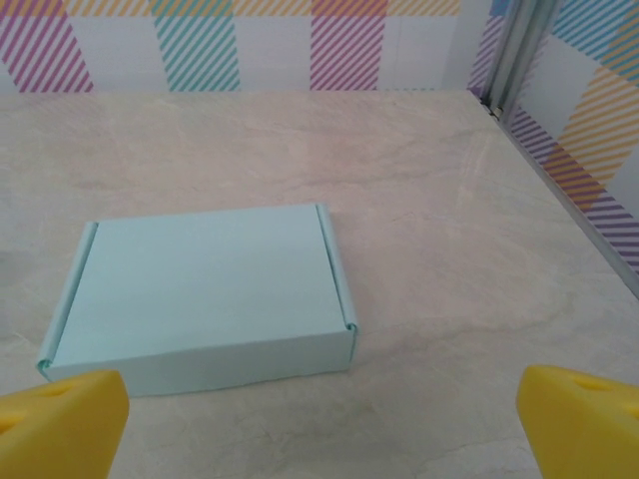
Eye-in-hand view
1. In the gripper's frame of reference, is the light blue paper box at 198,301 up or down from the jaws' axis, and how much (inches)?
1.9 in down
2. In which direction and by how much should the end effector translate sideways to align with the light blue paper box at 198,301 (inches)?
2.5 in left
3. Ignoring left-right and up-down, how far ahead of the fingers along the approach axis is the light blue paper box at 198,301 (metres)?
roughly 0.103 m
